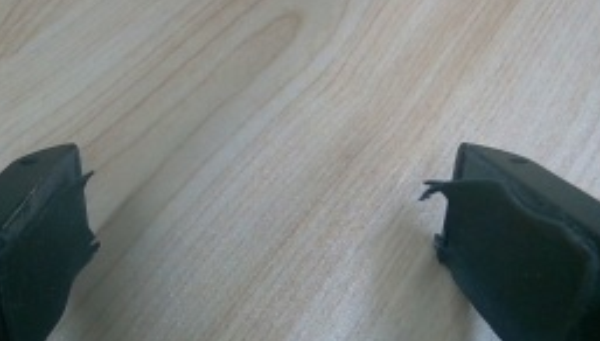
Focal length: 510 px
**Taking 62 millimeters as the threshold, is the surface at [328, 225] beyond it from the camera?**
yes

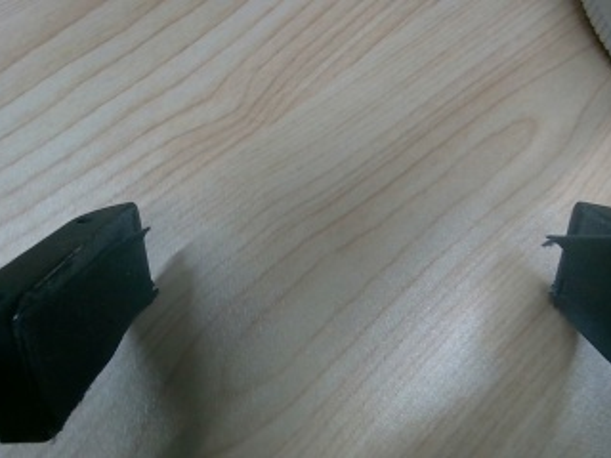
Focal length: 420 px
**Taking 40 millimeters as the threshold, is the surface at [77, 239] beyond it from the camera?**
yes

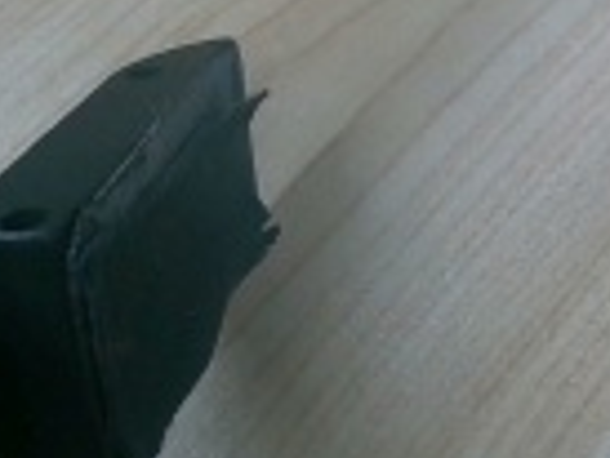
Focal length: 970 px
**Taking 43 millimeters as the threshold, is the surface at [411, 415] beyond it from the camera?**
yes

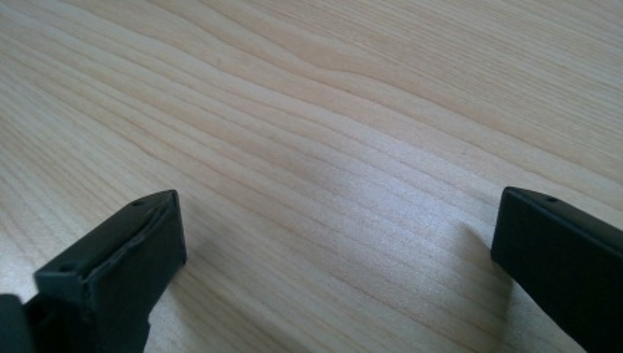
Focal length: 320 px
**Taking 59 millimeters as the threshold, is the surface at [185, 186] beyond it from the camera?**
yes

